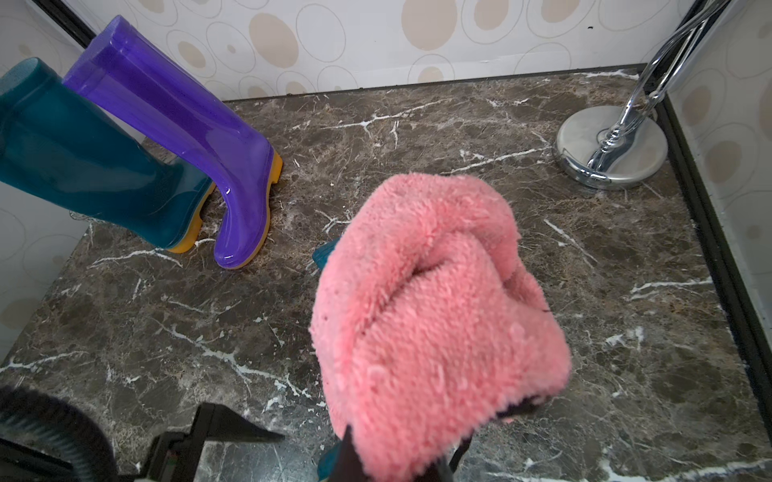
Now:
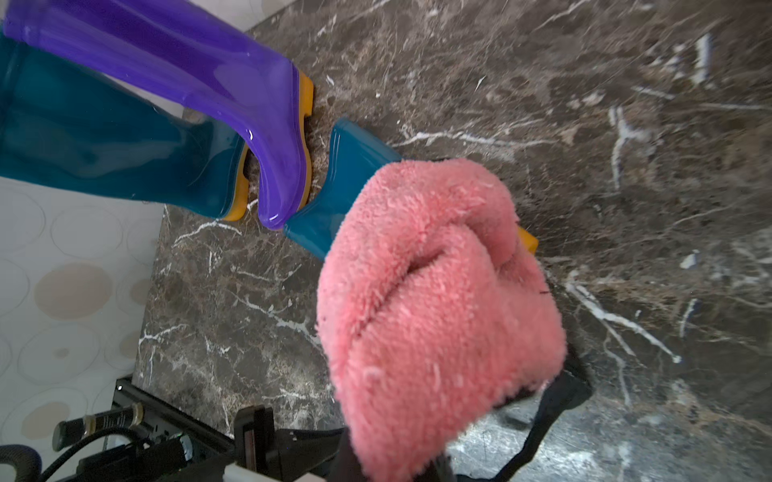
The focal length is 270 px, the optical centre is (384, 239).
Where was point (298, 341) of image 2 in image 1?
[222, 370]
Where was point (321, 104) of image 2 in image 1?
[286, 178]
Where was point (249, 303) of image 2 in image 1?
[176, 332]
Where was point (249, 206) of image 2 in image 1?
[197, 243]
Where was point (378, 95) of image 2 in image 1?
[332, 184]
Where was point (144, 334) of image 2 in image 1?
[9, 362]
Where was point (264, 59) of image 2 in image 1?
[250, 137]
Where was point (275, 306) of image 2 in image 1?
[205, 337]
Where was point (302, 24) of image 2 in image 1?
[281, 116]
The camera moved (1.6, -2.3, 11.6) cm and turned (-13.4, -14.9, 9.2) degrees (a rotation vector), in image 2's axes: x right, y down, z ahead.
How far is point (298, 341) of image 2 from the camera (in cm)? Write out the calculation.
In image 1: (222, 370)
Lens distortion: small, but non-square pixels can throw off triangulation
Estimated depth ≈ 36.7 cm
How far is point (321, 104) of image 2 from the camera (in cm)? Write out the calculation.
In image 1: (286, 178)
Lens distortion: small, but non-square pixels can throw off triangulation
Estimated depth ≈ 42.4 cm
